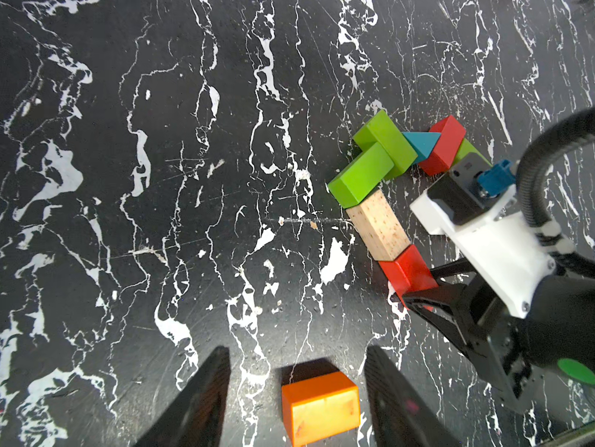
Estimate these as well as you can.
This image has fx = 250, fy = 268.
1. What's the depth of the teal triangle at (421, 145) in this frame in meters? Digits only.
0.26
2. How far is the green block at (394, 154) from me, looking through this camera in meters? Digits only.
0.25
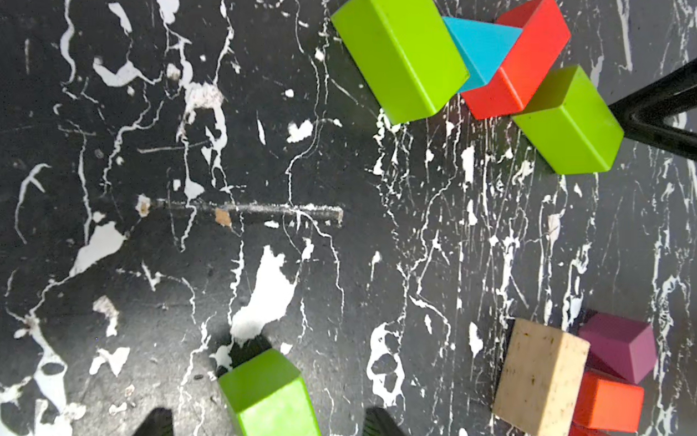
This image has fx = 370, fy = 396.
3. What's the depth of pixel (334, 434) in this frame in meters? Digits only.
0.19
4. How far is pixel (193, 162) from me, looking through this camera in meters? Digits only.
0.14
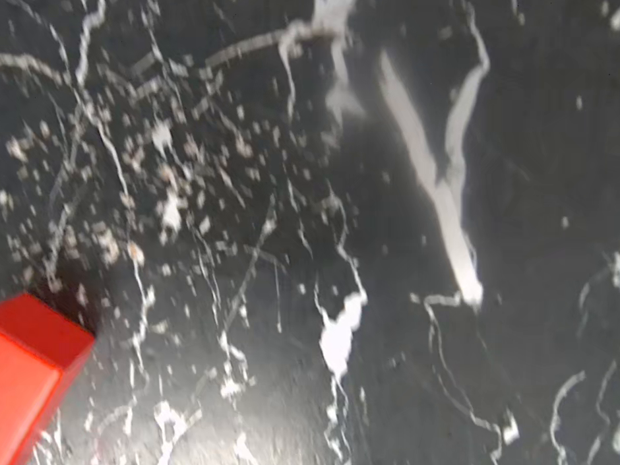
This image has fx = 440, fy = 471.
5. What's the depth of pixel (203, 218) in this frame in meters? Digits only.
0.15
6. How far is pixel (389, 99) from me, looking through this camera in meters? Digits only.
0.15
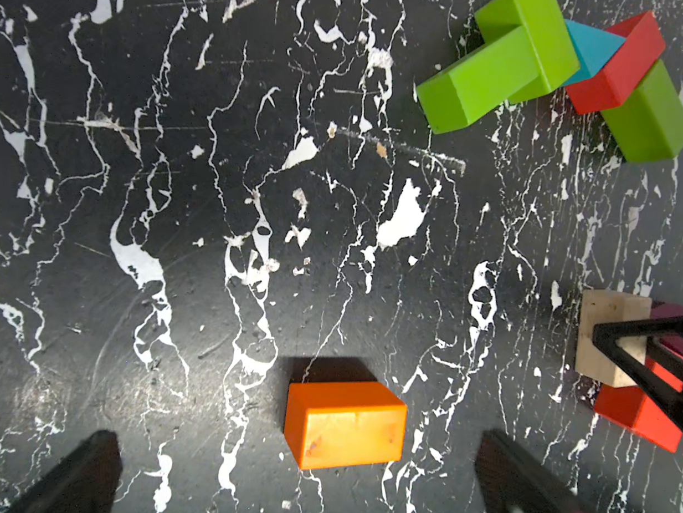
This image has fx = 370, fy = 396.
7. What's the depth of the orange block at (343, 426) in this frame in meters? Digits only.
0.19
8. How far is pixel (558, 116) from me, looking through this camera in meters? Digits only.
0.28
